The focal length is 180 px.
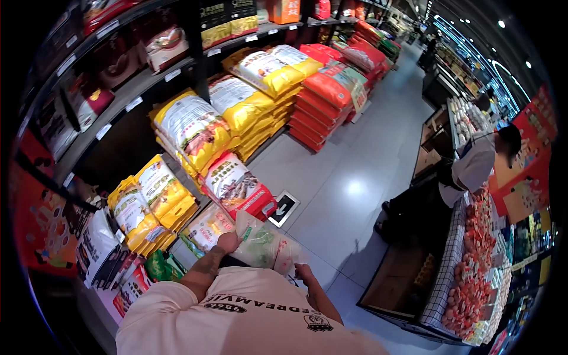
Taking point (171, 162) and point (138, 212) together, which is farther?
point (171, 162)

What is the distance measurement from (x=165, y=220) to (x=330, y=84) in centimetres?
150.6

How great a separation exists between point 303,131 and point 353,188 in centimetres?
73.8

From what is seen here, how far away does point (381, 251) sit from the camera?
1.440m

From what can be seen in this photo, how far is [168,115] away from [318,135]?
1205 millimetres

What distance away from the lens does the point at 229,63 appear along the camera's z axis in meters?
1.242

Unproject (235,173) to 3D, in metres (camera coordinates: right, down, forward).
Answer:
(-0.314, -0.044, 1.097)

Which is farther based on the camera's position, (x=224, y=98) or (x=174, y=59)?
(x=224, y=98)

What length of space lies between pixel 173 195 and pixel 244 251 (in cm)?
67.5

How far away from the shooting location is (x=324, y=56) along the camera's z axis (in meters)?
1.636

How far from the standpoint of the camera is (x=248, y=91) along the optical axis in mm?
1211

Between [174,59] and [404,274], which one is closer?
[174,59]

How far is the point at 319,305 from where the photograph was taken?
0.461 metres

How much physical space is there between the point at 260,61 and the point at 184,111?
70.4 cm

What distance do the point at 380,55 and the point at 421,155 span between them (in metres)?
1.346

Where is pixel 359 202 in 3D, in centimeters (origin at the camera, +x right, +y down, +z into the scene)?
(70.2, 20.5, 163.7)

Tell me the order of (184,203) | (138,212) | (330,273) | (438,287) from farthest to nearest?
(330,273) → (184,203) → (138,212) → (438,287)

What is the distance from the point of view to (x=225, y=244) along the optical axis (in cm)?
61.7

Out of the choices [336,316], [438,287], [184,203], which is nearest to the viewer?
[336,316]

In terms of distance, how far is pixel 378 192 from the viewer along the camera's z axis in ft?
5.609

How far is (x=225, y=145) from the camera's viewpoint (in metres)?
1.089

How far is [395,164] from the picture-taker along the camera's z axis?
1.874 m

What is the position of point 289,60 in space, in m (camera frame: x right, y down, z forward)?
(0.030, -1.043, 1.330)
